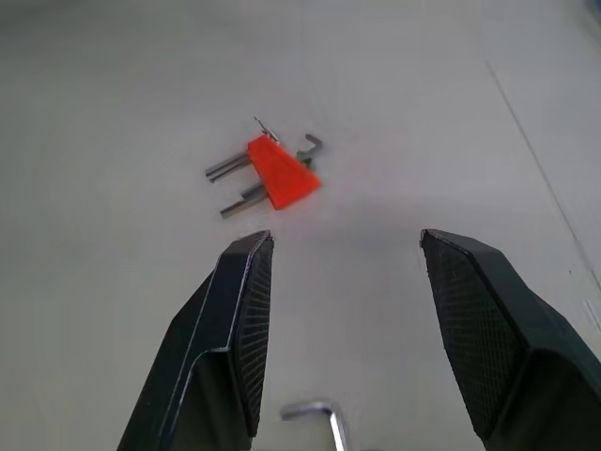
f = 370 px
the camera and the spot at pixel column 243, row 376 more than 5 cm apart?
Yes
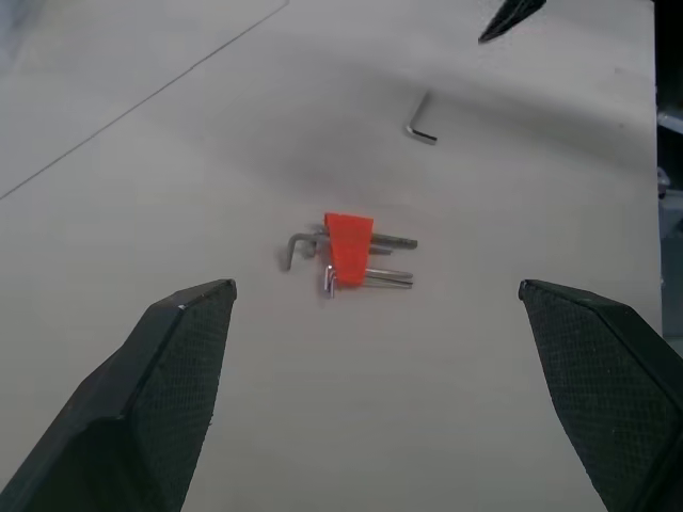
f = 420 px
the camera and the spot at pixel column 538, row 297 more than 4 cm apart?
Yes
